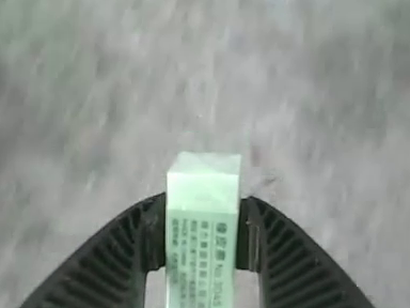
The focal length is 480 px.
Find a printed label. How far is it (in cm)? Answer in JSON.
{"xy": [199, 305], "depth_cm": 12.8}
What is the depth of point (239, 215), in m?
0.128
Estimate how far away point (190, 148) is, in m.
0.199
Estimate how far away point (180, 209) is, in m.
0.121
